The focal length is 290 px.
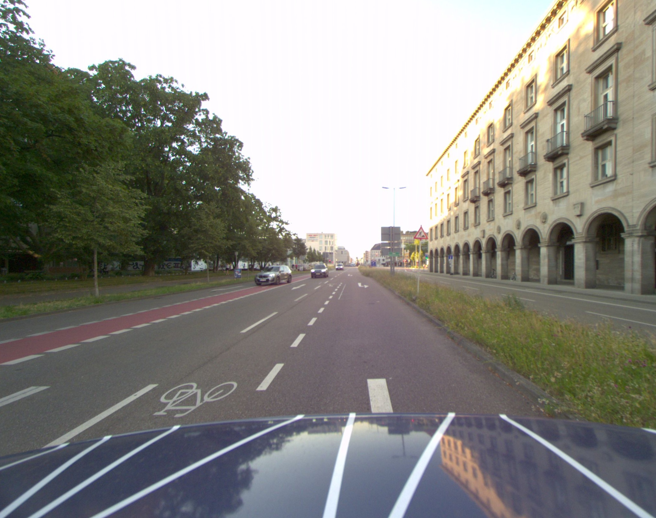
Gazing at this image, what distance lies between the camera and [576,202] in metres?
18.2

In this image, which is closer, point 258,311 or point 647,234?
point 258,311

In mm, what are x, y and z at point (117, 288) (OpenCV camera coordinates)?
(-14405, 2088, 21594)

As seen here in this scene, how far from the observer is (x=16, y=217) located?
14.5m

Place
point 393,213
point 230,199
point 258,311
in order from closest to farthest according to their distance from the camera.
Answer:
point 258,311 → point 393,213 → point 230,199

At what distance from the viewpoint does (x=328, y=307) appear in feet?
37.4

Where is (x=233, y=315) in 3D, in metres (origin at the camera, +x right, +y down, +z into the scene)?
(-3.19, 1.97, 10.35)

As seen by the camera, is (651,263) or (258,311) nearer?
(258,311)

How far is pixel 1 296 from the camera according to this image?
15629 mm

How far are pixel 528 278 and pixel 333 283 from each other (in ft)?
56.7

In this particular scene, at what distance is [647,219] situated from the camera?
13.5 m

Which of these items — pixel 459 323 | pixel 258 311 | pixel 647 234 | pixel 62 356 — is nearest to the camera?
pixel 459 323

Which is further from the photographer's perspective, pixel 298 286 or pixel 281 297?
pixel 298 286

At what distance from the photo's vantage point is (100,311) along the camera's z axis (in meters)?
12.7

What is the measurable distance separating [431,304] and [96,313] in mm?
12841

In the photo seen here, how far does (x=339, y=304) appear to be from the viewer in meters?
12.0

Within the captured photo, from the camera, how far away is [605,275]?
64.3ft

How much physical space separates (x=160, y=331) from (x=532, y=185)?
28260 mm

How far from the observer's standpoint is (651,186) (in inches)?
520

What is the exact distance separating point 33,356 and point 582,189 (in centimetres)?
2587

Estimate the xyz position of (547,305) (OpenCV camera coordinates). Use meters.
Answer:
(9.37, 1.97, 11.63)

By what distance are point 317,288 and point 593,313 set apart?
14.8 m

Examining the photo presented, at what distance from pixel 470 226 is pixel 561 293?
67.7ft
